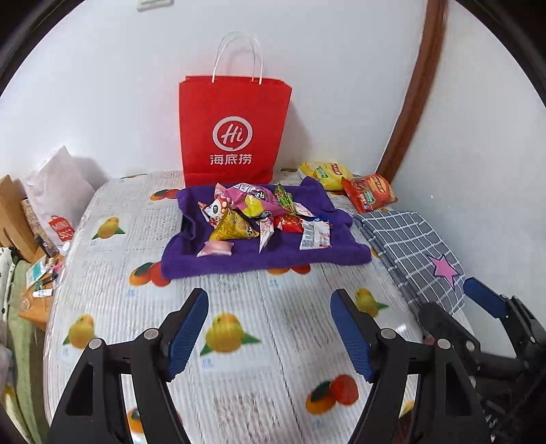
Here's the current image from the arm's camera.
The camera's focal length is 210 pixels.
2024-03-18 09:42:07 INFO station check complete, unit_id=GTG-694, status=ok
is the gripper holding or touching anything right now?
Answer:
no, nothing
Looking at this photo, what's the depth of the fruit-print cover at <239, 341>?
Answer:
267 mm
Does the camera see the pink star at <444, 269> from a shorter distance than the yellow chip bag at <322, 174>?
Answer:
yep
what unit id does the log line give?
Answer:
the unit id is GTG-694.
The purple towel at <265, 253> to the fruit-print cover at <239, 341>, how far?
Answer:
146 mm
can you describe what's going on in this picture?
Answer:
a table covered with a fruit-patterned cloth is pushed up near a white wall, with a purple tray full of colorful packets on it. a red shopping bag with handles stands behind the tray, and a couple more packets lie beside it. black gripper parts show at the bottom and right of the view.
